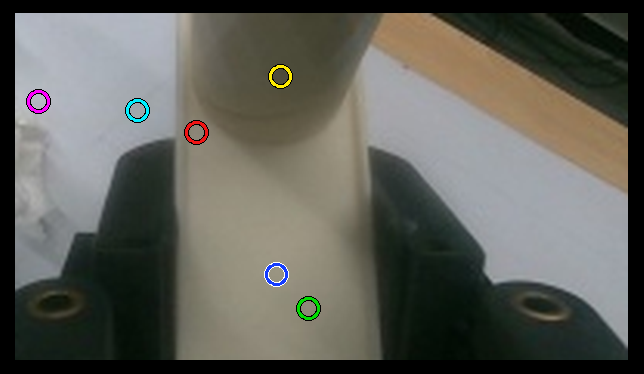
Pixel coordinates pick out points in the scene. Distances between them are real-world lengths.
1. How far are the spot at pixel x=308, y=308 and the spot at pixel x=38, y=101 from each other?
19.6 cm.
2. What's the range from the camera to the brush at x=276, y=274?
8.9 cm.
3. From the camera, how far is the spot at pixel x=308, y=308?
8.8 cm.
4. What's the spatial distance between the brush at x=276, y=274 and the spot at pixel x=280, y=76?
2.6 cm.
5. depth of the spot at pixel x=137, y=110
26.3 cm.
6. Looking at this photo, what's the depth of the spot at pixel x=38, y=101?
24.5 cm.
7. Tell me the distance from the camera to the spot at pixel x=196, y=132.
9.6 cm.
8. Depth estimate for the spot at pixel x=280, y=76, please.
8.8 cm.
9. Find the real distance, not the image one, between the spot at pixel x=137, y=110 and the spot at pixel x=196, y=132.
17.7 cm.
